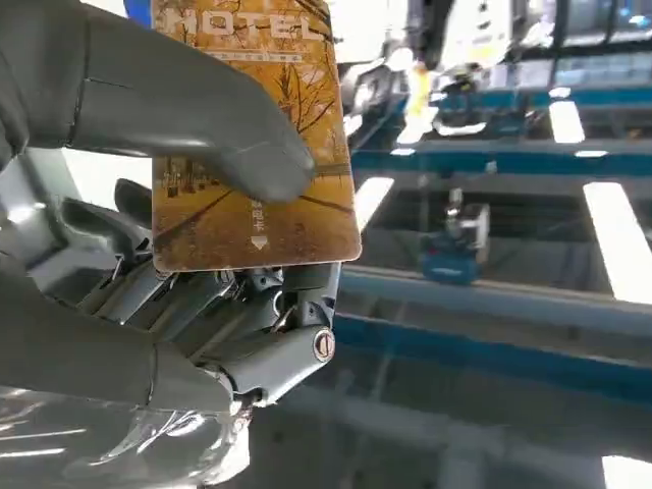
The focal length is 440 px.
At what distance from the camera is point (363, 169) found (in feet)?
14.834

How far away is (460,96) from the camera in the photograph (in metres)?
1.980

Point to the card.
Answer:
(270, 226)

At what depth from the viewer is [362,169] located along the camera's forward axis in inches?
177.98

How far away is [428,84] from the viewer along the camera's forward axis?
187.3 centimetres
